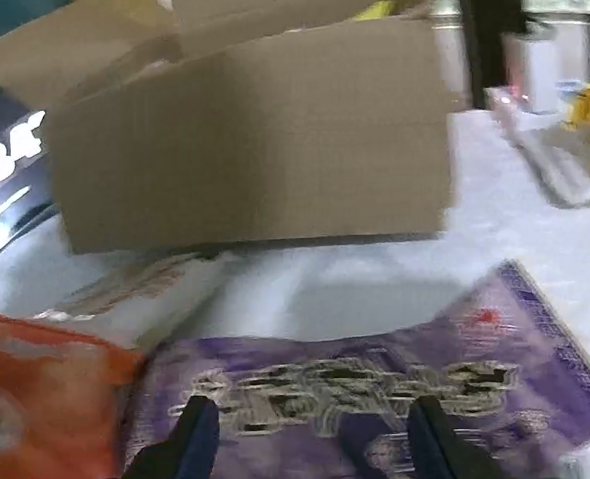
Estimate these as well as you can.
Prompt: If you measured straight from the surface at (403, 285) to the surface at (416, 162) with a ruler, what would you get? Tell me briefly.
Response: Just about 6.6 cm.

Prompt: How much distance separates the camera from the surface at (252, 161)? Tell me briefly.
Response: It's roughly 24.4 cm from the lens.

Prompt: How far do you reckon the surface at (440, 128) is from the surface at (432, 304)? Tell me briefly.
Response: Approximately 9.0 cm.

Prompt: what depth is the surface at (432, 304) at
Tell me briefly.
Response: The surface at (432, 304) sits about 21.8 cm away.

Prompt: the depth at the surface at (415, 207)? Tell me briefly.
Response: Approximately 23.0 cm.

